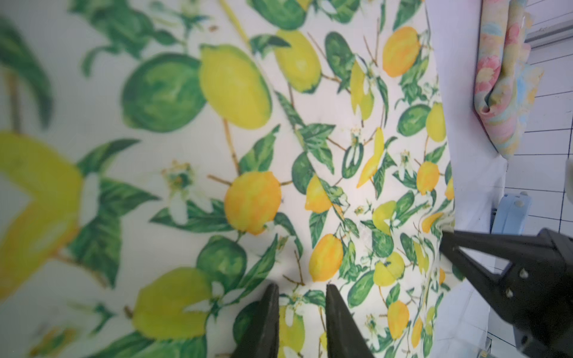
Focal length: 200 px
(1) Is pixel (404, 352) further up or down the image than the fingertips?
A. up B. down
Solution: B.
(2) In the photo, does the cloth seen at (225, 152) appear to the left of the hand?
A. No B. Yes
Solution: B.
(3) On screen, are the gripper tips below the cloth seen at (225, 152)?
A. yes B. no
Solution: A.
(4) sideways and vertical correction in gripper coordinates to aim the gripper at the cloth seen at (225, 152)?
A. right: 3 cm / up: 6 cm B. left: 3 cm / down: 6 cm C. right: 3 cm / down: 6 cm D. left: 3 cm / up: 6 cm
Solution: D.
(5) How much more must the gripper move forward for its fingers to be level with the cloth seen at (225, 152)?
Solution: 1 cm
